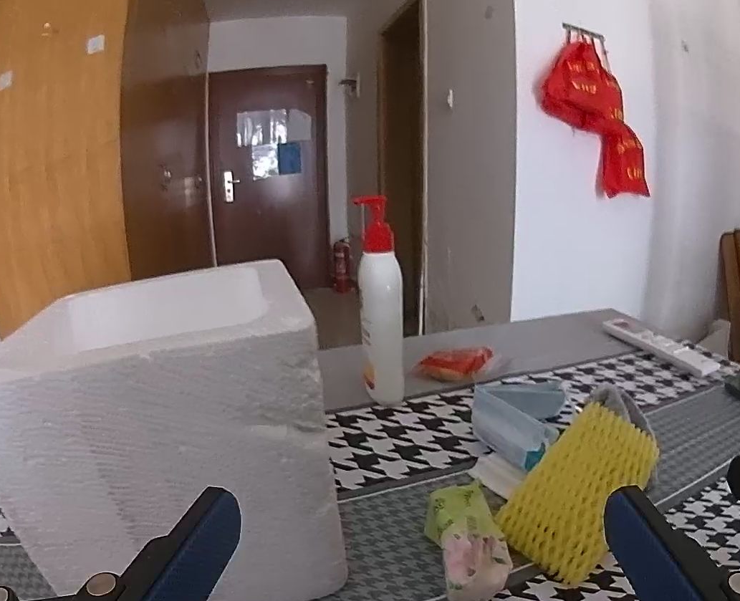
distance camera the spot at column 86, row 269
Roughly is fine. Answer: about 121 centimeters
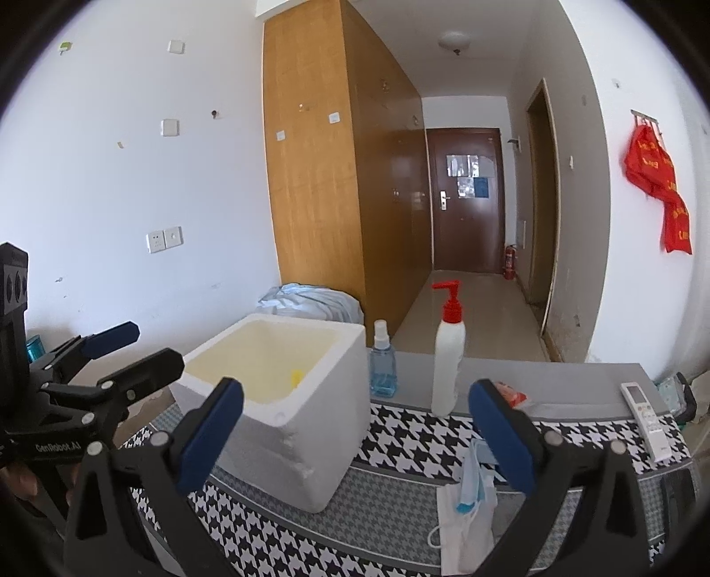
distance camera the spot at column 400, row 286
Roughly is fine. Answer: about 222 centimeters
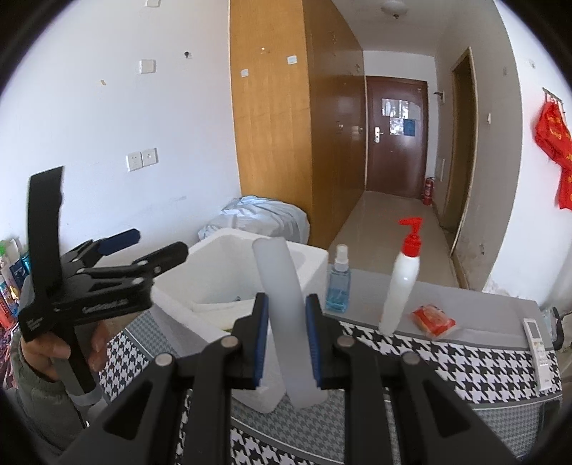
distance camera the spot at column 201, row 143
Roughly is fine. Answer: about 119 centimeters
